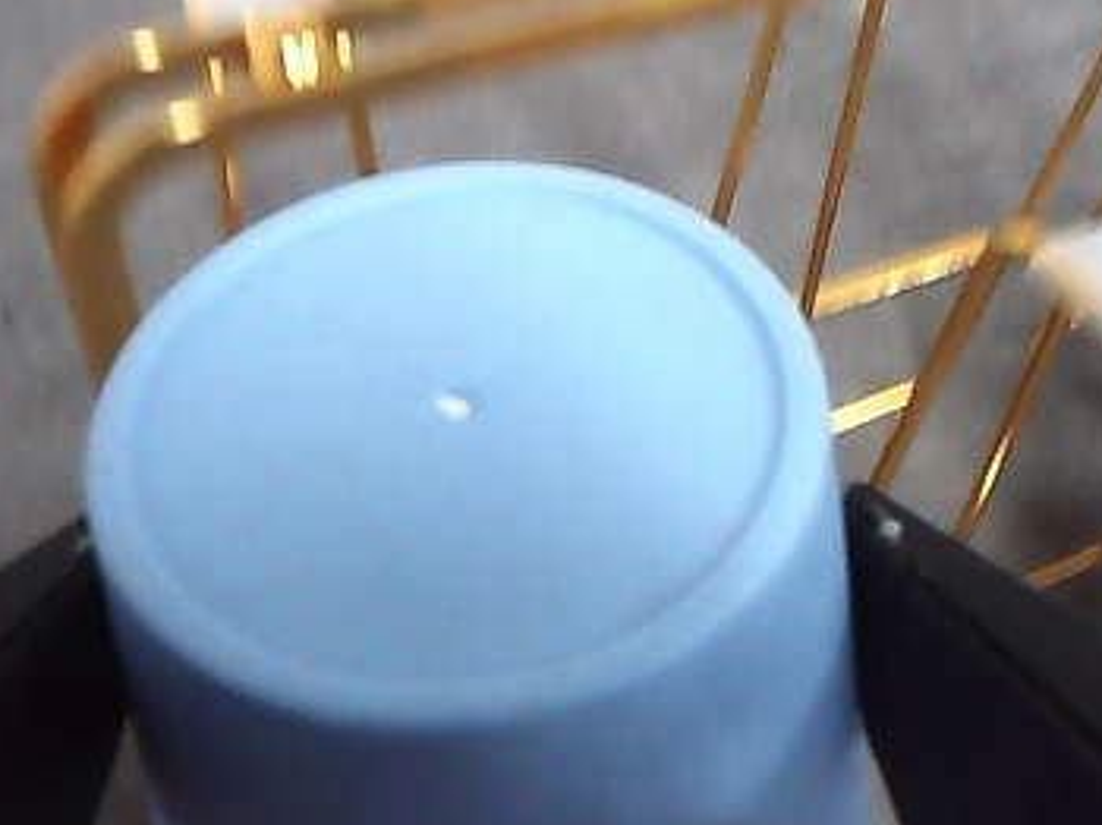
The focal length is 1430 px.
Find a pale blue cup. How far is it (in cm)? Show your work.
Location: (461, 477)
Opposite edges: (117, 637), (841, 566)
Size in the image = sqrt((841 - 117)^2 + (637 - 566)^2) = 727 px
Actual size ≈ 5.0 cm
Distance from the camera = focal length * actual size / size in the image = 1430 * 5.0 / 727 = 9.8 cm
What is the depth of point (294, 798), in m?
0.091
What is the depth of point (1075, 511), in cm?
31.4
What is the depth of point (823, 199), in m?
0.374
